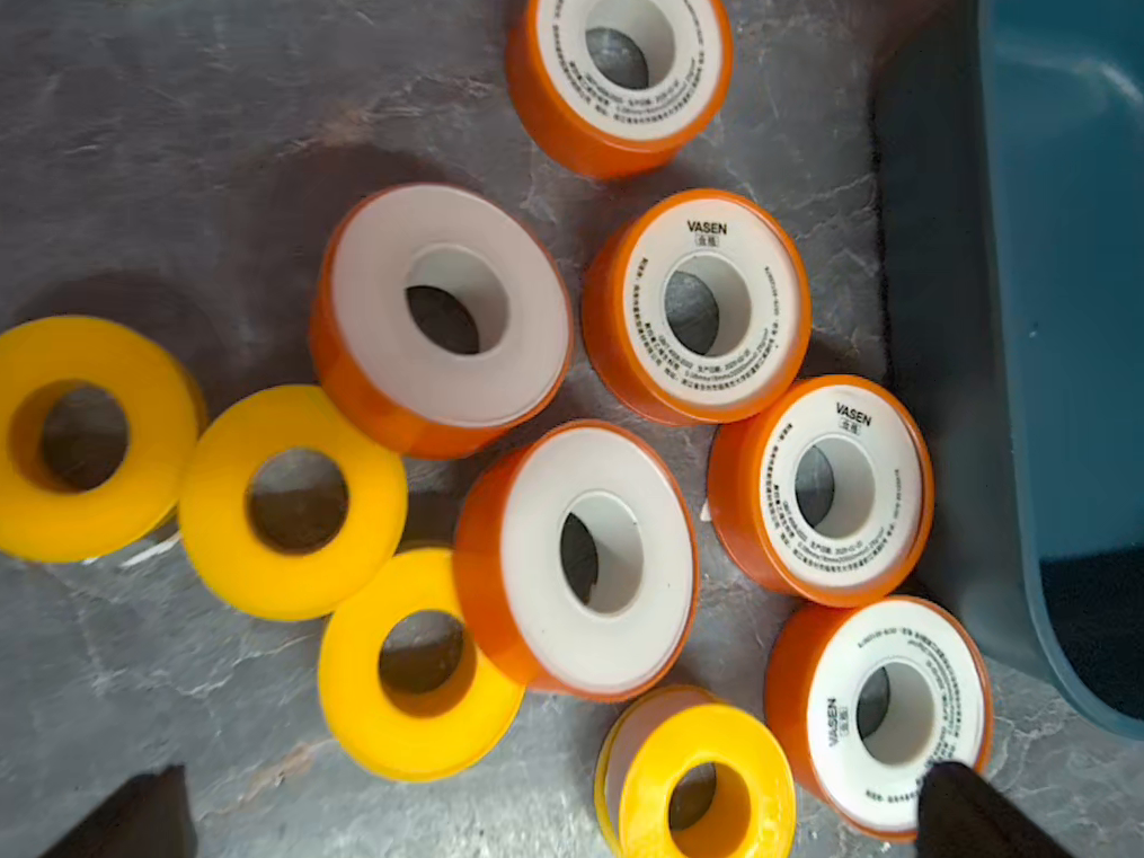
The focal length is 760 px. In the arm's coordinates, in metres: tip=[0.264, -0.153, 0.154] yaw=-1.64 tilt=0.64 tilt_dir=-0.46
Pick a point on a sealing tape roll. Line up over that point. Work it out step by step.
Sealing tape roll: pixel (49, 523)
Going straight down, the gripper lands at: (421, 608)
Gap right in the picture ≈ -0.094 m
Gap up in the picture ≈ 0.028 m
Picture right, in the arm's axes = (cos(yaw), sin(yaw)) = (cos(-1.64), sin(-1.64)) = (-0.069, -0.998)
Picture up, in the arm's axes = (-sin(yaw), cos(yaw)) = (0.998, -0.069)
Move = gap right · picture right + gap up · picture up = -0.094 · (-0.069, -0.998) + 0.028 · (0.998, -0.069) = (0.034, 0.092) m
Goal = tip + move = (0.264, -0.153) + (0.034, 0.092) = (0.298, -0.061) m
Length of the move = √(0.034² + 0.092²) = 0.098 m
Already lined up (within 0.02 m)? 0.098 ≥ 0.02, so no
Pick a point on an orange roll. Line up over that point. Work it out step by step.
Orange roll: pixel (844, 560)
Going straight down, the gripper lands at: (421, 608)
Gap right in the picture ≈ 0.134 m
Gap up in the picture ≈ 0.011 m
Picture right, in the arm's axes = (cos(yaw), sin(yaw)) = (cos(-1.64), sin(-1.64)) = (-0.069, -0.998)
Picture up, in the arm's axes = (-sin(yaw), cos(yaw)) = (0.998, -0.069)
Move = gap right · picture right + gap up · picture up = 0.134 · (-0.069, -0.998) + 0.011 · (0.998, -0.069) = (0.002, -0.134) m
Goal = tip + move = (0.264, -0.153) + (0.002, -0.134) = (0.266, -0.287) m
Length of the move = √(0.002² + (-0.134)²) = 0.134 m
Already lined up (within 0.02 m)? 0.134 ≥ 0.02, so no
